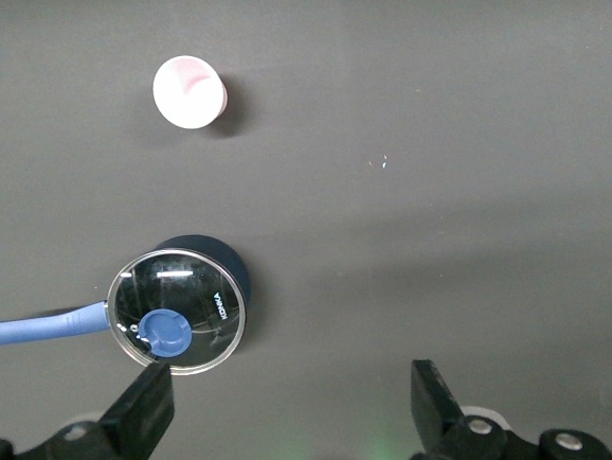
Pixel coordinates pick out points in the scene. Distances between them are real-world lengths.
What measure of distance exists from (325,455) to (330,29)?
64.1 cm

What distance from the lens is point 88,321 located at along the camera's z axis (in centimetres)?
55.3

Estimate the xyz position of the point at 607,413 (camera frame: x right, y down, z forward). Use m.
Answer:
(0.493, 0.300, 0.648)

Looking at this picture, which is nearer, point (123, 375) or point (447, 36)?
point (447, 36)

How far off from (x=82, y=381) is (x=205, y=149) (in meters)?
0.408

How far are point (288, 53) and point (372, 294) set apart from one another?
34.8 centimetres

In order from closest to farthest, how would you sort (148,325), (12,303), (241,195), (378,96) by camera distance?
1. (148,325)
2. (378,96)
3. (241,195)
4. (12,303)

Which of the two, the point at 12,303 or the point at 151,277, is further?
the point at 12,303

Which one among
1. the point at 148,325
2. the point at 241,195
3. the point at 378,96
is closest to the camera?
the point at 148,325

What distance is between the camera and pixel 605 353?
2.037ft

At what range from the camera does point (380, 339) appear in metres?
0.617

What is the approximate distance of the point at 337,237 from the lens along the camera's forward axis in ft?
1.899

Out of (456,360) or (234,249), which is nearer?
(234,249)

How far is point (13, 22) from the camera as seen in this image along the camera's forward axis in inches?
20.20

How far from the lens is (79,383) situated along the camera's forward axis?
63.6 centimetres

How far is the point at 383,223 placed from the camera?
0.573 m

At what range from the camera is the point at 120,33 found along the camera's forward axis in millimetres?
515

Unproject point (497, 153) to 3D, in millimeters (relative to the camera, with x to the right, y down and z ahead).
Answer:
(260, -104, 547)

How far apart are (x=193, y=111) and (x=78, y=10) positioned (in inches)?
7.61

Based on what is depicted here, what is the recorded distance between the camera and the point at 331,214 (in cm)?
57.1

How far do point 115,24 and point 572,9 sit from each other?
1.864 ft

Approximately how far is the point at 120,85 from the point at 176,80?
0.100m

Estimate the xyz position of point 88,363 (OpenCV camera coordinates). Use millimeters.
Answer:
(-330, 202, 627)
